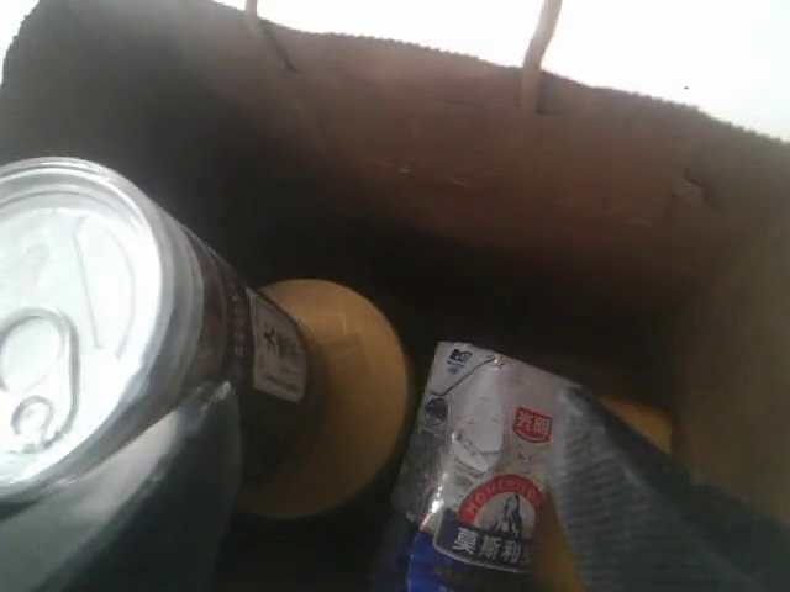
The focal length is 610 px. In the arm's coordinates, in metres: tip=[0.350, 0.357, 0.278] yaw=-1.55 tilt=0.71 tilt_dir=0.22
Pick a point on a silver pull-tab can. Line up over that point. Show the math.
Silver pull-tab can: at (74, 321)
Spot straight below the gripper: (433, 455)
Offset right in the image ≈ -0.060 m
Offset up in the image ≈ 0.019 m
Image right, in the arm's axes = (cos(yaw), sin(yaw)) = (cos(-1.55), sin(-1.55)) = (0.021, -1.000)
Image up, in the arm's axes = (-sin(yaw), cos(yaw)) = (1.000, 0.021)
Move = offset right · image right + offset up · image up = -0.060 · (0.021, -1.000) + 0.019 · (1.000, 0.021) = (0.018, 0.060) m
Target = tip + move = (0.350, 0.357) + (0.018, 0.060) = (0.368, 0.417) m
Distance to move = √(0.018² + 0.060²) = 0.063 m
Lined up before the move (within 0.02 m)? 0.063 ≥ 0.02, so no
